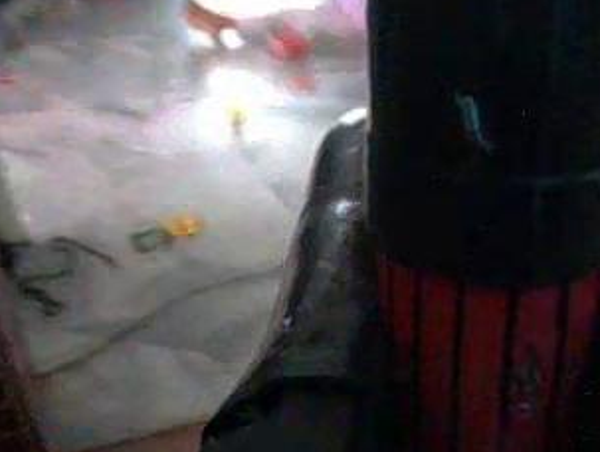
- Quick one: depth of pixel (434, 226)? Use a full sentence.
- Looking through the camera, pixel (434, 226) is about 6.4 centimeters away.
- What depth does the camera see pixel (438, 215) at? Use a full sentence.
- Relative to the camera, pixel (438, 215) sits at a depth of 6.3 centimeters.
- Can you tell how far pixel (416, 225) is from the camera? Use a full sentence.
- Along the camera's viewing axis, pixel (416, 225) is 6.5 centimeters out.
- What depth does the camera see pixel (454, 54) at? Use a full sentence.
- Seen from the camera, pixel (454, 54) lies at a depth of 5.9 centimeters.
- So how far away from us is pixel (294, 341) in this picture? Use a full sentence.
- Judging by eye, pixel (294, 341) is 7.0 centimeters from the camera.
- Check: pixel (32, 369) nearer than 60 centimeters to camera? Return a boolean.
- False
